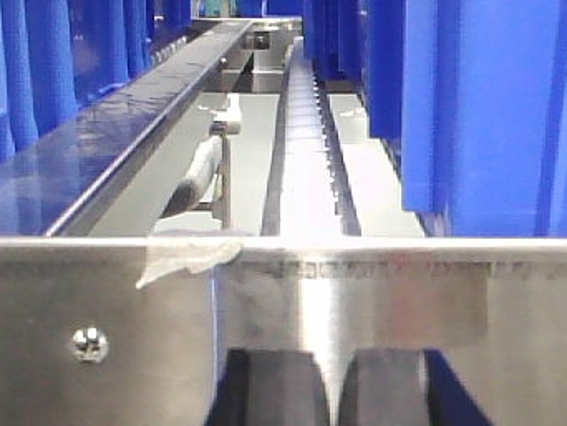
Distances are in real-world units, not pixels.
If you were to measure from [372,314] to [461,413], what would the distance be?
0.120m

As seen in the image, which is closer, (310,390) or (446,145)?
(310,390)

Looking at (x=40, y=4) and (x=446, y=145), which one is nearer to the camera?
(x=446, y=145)

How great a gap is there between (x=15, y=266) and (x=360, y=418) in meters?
0.144

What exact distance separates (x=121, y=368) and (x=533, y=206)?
0.380 feet

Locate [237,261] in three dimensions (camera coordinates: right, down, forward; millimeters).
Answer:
(-12, 12, 210)

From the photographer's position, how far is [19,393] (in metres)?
0.212

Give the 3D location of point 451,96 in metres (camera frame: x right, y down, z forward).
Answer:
(0.046, -0.032, 0.224)

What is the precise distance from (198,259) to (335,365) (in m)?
0.045

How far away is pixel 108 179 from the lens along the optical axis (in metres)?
0.352

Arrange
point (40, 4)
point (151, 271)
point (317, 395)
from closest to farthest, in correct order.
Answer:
point (317, 395) → point (151, 271) → point (40, 4)

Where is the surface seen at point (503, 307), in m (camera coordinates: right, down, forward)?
(0.059, 0.025, 0.218)

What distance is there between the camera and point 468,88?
0.712 ft

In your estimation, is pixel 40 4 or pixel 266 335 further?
pixel 40 4

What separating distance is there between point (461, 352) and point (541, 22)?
0.292 feet

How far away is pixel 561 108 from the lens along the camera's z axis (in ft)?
0.717

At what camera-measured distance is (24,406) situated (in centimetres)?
21.2

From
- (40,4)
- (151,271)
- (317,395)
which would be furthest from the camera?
(40,4)

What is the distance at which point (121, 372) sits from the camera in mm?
211

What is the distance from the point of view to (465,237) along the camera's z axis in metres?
0.219

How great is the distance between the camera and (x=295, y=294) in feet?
0.698

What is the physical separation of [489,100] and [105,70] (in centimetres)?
37.3

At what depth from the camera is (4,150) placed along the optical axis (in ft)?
0.996
